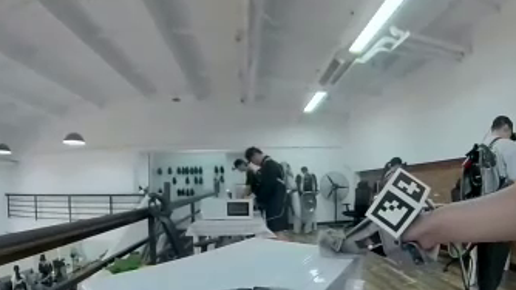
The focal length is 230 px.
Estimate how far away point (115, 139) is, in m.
5.911
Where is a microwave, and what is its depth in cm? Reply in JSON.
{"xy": [212, 207], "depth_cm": 280.1}
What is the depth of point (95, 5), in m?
2.609
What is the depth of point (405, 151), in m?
3.966
